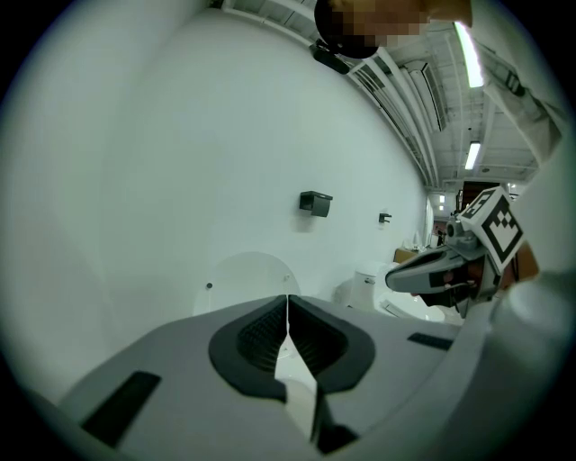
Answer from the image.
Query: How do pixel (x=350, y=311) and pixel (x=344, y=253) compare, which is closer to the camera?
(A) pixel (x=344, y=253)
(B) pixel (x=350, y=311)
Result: B
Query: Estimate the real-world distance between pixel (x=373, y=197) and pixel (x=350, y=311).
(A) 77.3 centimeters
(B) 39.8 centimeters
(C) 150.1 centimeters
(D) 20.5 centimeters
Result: C
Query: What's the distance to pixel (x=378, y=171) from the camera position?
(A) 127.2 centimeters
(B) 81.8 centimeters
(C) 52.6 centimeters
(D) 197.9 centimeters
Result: A
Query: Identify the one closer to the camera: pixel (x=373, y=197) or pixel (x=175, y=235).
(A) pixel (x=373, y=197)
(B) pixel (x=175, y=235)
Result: B
